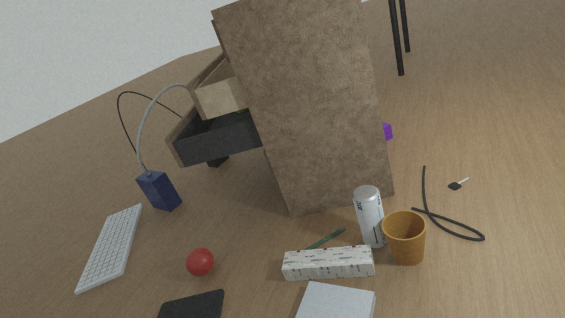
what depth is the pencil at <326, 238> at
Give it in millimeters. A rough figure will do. 700 mm
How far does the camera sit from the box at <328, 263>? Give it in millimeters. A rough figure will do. 602 mm
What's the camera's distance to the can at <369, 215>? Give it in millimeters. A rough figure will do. 596 mm
